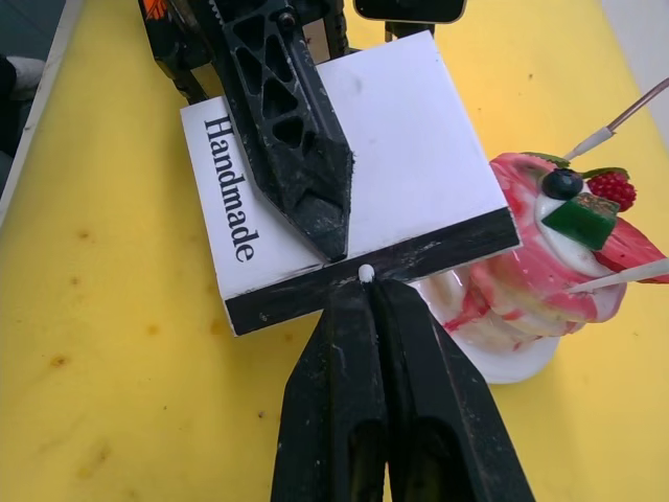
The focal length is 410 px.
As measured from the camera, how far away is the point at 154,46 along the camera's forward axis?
124 mm

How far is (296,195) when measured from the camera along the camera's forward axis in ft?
0.372

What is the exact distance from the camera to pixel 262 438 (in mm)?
155

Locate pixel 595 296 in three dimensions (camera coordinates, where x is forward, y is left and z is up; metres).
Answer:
(0.159, -0.103, -0.018)

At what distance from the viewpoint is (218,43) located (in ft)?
0.395

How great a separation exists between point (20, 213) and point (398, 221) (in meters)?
0.143

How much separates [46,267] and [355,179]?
0.120 metres

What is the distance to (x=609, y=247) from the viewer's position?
0.521 ft

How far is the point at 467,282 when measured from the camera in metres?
0.180

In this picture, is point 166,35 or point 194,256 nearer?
point 166,35

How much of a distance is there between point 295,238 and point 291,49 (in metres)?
0.056

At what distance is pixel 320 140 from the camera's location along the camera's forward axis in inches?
4.50

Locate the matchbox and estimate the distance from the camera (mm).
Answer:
(408, 157), 119 mm

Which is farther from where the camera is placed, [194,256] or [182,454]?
[194,256]

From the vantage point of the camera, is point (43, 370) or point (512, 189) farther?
point (512, 189)

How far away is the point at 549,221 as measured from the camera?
0.159 m

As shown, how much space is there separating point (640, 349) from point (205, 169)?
11.74 inches

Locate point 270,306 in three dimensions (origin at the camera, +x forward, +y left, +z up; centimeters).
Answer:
(11.6, 1.8, -1.6)
